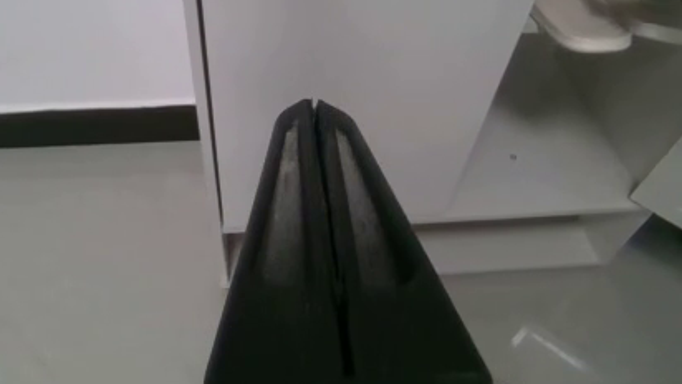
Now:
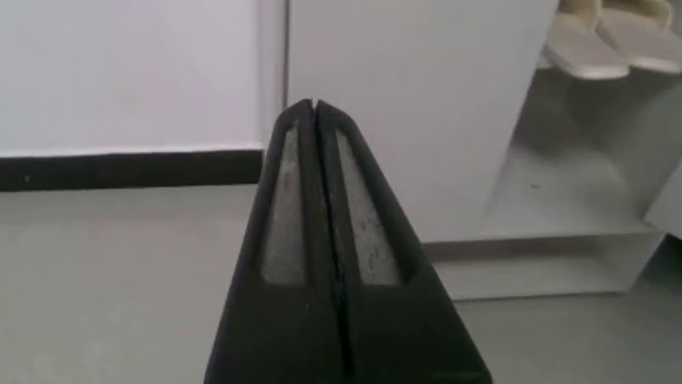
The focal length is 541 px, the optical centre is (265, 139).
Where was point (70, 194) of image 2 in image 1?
[4, 154]
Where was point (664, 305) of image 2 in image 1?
[644, 280]
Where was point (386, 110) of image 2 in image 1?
[329, 90]
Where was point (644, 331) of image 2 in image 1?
[619, 310]
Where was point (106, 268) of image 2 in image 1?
[41, 240]
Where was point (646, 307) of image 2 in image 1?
[624, 282]
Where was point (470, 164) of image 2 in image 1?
[433, 147]
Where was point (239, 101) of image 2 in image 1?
[183, 54]
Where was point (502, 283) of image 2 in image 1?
[471, 257]
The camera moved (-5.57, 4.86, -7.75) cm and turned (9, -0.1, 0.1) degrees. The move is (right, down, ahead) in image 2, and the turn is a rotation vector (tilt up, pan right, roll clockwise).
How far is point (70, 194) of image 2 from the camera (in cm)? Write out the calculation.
Match in image 1: (4, 154)
Lens distortion: small
With the camera's turn undone = (4, 154) rotated by (-9, 0.1, -0.1) degrees = (1, 241)
Disparity in x = 1 - 70 = -69 px
Pixels from centre = 1 - 265 = -264 px
Depth = (focal length * move right - pixels from centre * move ahead) / disparity = (541 * (-5.57) - (-264) * (-7.75)) / (-69) = (-3013.37 - 2046) / (-69) = -5059.37 / (-69) = 73.3 cm
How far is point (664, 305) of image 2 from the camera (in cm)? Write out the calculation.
Match in image 1: (644, 280)
Lens distortion: too large to triangulate
Depth by eye: about 63.9 cm
